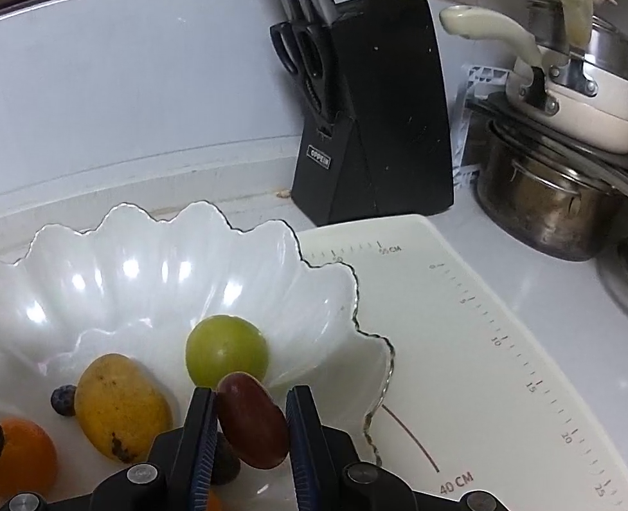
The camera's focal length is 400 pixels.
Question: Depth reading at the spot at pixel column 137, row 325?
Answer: Around 26.1 centimetres

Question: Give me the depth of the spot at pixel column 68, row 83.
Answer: Around 30.3 centimetres

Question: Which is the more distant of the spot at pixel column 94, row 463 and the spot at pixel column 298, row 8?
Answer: The spot at pixel column 298, row 8

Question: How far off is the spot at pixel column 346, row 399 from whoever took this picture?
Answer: Around 18.4 centimetres

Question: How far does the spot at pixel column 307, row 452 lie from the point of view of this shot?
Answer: Around 8.0 centimetres

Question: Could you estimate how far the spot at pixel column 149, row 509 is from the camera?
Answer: Around 6.0 centimetres

